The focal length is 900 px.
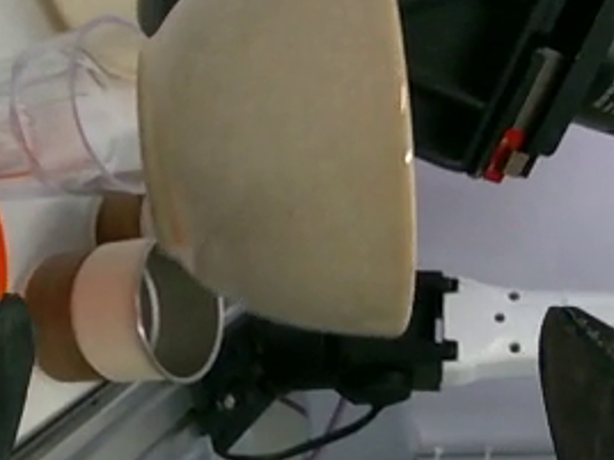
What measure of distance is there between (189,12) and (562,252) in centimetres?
71.3

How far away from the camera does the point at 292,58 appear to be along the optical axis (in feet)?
0.667

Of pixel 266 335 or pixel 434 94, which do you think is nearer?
pixel 434 94

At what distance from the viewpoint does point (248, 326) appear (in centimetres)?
64.5

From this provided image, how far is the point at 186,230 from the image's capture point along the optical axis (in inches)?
8.85

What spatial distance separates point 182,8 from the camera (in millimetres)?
229

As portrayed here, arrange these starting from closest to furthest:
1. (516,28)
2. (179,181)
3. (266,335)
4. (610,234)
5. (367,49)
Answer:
1. (367,49)
2. (179,181)
3. (516,28)
4. (266,335)
5. (610,234)

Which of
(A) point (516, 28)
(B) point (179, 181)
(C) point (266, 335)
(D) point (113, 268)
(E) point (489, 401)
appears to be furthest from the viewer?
(E) point (489, 401)

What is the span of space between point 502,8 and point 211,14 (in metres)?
0.112

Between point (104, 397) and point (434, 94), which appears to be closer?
point (434, 94)

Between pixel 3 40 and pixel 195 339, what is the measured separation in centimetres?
19.0

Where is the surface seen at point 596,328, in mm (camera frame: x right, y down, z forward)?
(41, 14, 127)

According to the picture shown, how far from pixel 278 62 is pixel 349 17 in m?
0.019

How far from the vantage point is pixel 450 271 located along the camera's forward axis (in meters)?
0.926

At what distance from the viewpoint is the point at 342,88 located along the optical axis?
0.653 ft

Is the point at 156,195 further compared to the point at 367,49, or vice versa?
the point at 156,195

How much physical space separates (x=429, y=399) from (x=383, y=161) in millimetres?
808

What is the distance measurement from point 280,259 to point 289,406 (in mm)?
513

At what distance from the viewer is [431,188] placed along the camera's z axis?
90.4 cm

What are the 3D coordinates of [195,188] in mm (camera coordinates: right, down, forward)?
(-27, -10, 217)

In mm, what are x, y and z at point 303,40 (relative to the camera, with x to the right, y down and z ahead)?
(-1, -43, 203)

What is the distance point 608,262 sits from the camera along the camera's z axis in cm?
86.3

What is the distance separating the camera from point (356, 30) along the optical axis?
0.655 ft
